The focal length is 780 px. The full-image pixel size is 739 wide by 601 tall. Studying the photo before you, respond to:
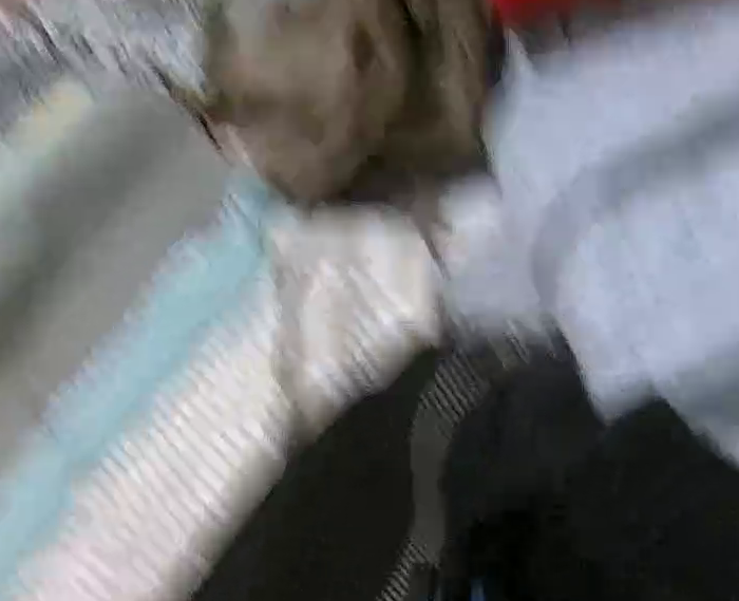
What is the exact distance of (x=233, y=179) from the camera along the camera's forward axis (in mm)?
522

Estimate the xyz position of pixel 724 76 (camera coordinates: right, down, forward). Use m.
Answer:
(0.107, -0.072, 0.220)

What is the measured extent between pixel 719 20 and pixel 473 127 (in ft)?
0.402

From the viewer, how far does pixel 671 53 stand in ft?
0.793

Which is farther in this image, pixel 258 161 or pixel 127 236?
pixel 127 236

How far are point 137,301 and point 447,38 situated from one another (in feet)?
0.880

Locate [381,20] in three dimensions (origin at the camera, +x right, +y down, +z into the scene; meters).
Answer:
(0.003, -0.120, 0.326)

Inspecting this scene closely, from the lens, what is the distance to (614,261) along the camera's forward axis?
205 millimetres

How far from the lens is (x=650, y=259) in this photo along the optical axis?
7.77 inches

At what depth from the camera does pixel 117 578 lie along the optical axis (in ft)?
1.039

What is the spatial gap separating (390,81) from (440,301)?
0.104 m

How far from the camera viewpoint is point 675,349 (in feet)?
0.575

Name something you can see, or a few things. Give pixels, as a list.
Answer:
- black pants [660, 498]

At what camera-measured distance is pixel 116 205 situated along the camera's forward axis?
60.2cm

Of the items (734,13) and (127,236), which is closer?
(734,13)

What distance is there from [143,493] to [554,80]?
24.9 centimetres

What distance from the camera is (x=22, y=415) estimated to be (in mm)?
488

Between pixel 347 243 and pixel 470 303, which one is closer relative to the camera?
pixel 470 303
